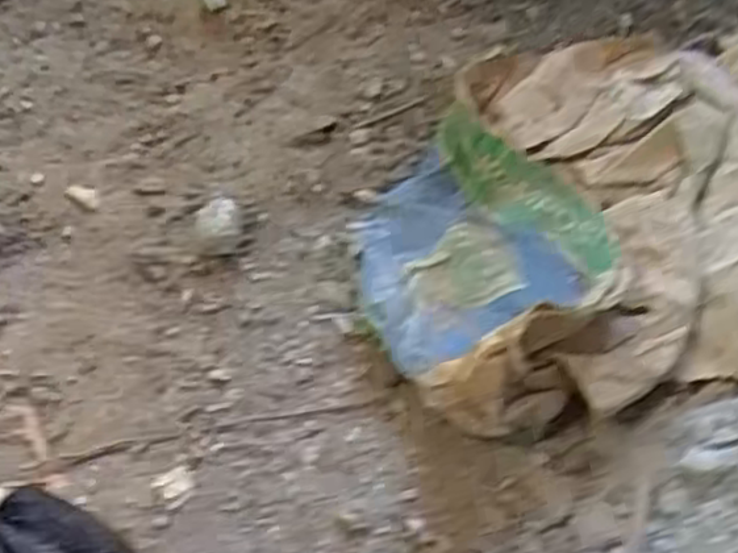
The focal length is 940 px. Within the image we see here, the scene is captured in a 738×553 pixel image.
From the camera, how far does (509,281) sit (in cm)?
61.0

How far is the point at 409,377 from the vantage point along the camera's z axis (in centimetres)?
58.4

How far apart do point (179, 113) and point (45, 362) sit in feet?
0.740

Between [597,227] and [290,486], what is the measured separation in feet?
0.856

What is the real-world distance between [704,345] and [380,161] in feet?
0.860

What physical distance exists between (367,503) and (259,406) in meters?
0.095

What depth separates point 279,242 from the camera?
2.175ft

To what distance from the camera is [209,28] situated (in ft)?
2.535

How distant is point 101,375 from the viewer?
2.016ft

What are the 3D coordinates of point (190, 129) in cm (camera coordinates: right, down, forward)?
(-13.7, -11.3, 72.8)

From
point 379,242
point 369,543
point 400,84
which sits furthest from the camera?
point 400,84

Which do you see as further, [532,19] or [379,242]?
[532,19]

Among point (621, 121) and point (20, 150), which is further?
point (20, 150)

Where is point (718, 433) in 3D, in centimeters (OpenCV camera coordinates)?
(21.6, 9.7, 57.0)

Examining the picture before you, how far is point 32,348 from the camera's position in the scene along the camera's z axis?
627mm

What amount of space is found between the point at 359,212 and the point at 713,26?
34.7 cm

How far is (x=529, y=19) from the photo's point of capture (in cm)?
77.1

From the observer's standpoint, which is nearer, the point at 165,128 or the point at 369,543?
the point at 369,543

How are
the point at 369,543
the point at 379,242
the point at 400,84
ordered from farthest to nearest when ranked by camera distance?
the point at 400,84
the point at 379,242
the point at 369,543

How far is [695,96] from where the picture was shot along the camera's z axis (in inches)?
26.16

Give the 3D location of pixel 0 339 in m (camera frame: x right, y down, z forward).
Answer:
(-0.241, 0.041, 0.629)

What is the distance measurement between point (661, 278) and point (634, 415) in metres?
0.089

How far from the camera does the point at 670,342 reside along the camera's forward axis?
1.898 feet
